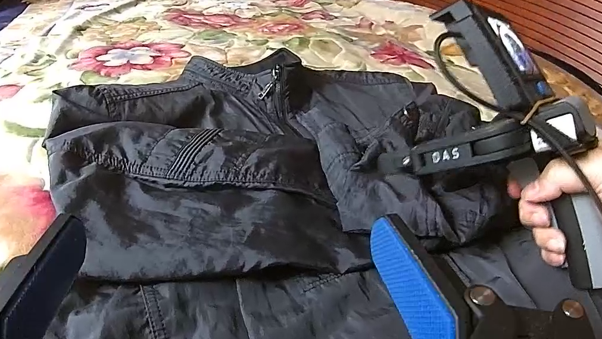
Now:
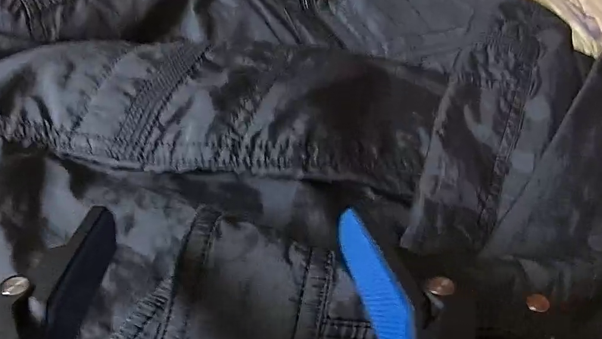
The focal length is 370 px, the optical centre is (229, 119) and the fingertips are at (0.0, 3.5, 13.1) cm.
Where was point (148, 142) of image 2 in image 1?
[188, 171]
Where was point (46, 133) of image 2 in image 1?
[124, 164]
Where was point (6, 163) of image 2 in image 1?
[99, 174]
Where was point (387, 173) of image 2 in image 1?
[323, 192]
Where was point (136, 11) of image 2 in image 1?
[173, 111]
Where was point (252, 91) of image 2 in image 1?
[245, 150]
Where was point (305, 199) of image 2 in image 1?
[274, 199]
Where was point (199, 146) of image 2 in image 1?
[217, 172]
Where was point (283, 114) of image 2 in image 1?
[262, 159]
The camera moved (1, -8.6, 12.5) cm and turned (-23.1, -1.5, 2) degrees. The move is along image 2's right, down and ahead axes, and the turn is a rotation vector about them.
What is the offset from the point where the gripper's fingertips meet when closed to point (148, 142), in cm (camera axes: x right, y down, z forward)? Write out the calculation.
Match in image 1: (188, 171)
Lens distortion: small
With the camera's turn undone = (188, 171) rotated by (23.1, 1.5, -2) degrees = (196, 21)
Parallax in y = 21 − 142 = -121 px
Pixels from centre = 21 − 119 = -98 px
Depth = (focal length × move down − pixels from centre × move ahead) / parallax = (370 × (-8.6) − (-98) × 12.5) / (-121) = (-3182 − (-1225)) / (-121) = -1957 / (-121) = 16.2 cm
Right of the camera = (x − centre x) × depth / focal length = (148 − 229) × 16.2 / 370 = -3.5 cm
Down from the camera = (y − centre y) × depth / focal length = (142 − 119) × 16.2 / 370 = 1.0 cm
Offset = (right, down, depth) − fingertips = (-3.5, 1.0, 16.2) − (0.0, 3.5, 13.1) = (-3.5, -2.5, 3.1) cm
Would closing now pinch that exact spot? no
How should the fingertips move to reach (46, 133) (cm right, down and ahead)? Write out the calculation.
Match in image 1: (124, 164)
Lens distortion: large, but it has little effect on this depth
With the camera's turn undone = (124, 164) rotated by (23.1, 1.5, -2) degrees = (130, 16)
Parallax in y = 16 − 133 = -117 px
Pixels from centre = 16 − 119 = -103 px
Depth = (focal length × move down − pixels from centre × move ahead) / parallax = (370 × (-8.6) − (-103) × 12.5) / (-117) = (-3182 − (-1287.5)) / (-117) = -1894.5 / (-117) = 16.2 cm
Right of the camera ≈ -8.8 cm
Down from the camera ≈ 0.6 cm
Offset = (right, down, depth) − fingertips = (-8.8, 0.6, 16.2) − (0.0, 3.5, 13.1) = (-8.8, -2.9, 3.1) cm
Would closing now pinch that exact spot? no
